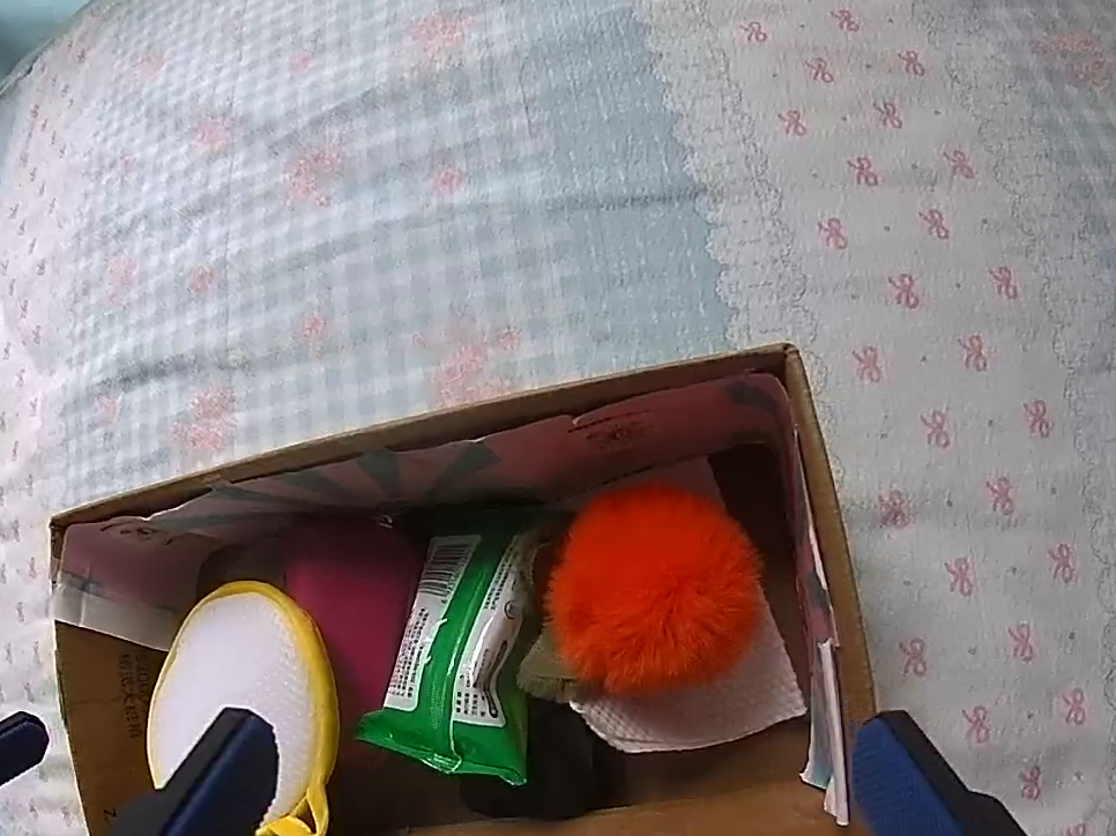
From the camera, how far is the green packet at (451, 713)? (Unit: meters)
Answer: 0.238m
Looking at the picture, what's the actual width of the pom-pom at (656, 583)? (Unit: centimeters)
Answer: 7.0cm
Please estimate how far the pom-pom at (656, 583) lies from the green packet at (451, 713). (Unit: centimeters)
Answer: 8.6cm
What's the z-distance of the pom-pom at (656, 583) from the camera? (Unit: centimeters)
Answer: 21.4cm
